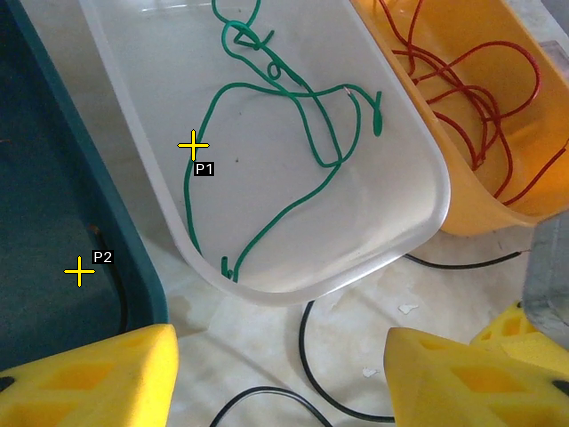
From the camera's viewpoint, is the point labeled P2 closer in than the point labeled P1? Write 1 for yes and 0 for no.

1

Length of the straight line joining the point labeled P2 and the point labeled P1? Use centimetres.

10.2

